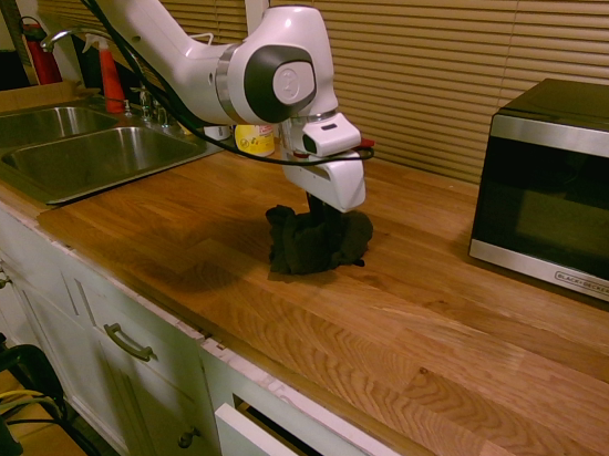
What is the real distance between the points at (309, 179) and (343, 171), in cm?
9.9
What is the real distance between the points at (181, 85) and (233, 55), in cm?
8.8
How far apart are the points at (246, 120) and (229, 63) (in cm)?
6.3
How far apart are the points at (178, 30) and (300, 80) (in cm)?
15.6
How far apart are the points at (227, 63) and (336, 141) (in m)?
0.154
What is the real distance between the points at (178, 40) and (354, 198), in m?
0.283
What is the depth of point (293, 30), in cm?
51.7
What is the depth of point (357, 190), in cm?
57.2
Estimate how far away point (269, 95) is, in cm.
48.2
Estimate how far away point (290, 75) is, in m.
0.495
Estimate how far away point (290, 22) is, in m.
0.516
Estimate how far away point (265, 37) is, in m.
0.493
